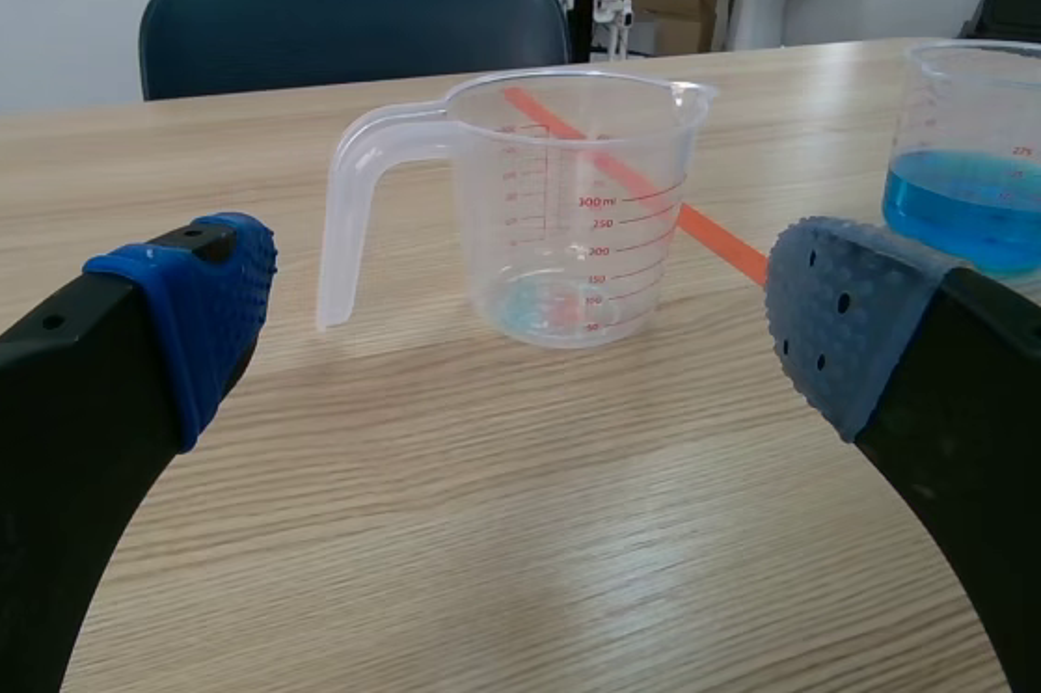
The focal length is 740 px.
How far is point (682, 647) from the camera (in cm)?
16.6
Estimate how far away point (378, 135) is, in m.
0.247
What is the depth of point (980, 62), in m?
0.346
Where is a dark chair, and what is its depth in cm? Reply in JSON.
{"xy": [354, 23], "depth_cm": 75.0}
